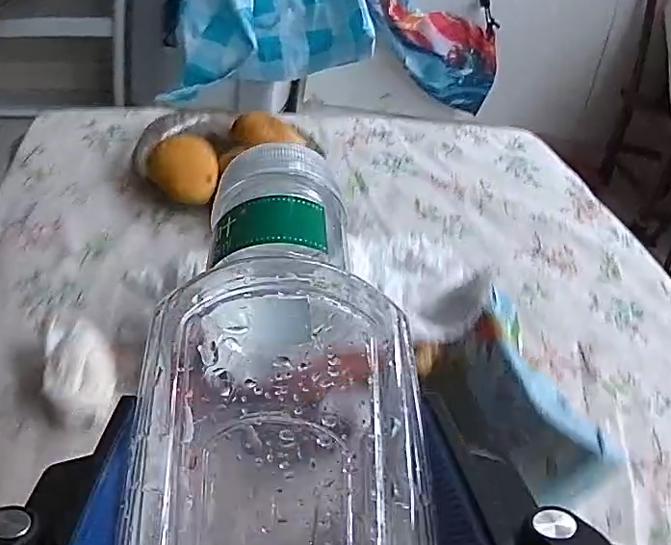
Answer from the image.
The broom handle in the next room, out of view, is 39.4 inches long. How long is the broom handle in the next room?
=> 39.4 inches
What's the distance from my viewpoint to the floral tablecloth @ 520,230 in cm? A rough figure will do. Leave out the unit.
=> 46
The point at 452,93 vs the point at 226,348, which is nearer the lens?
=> point at 226,348
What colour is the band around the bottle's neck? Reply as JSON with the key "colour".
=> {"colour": "green"}
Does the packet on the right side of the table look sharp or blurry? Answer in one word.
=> Blurry
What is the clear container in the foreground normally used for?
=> Holding liquids
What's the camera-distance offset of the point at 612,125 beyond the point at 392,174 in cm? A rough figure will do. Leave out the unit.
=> 106
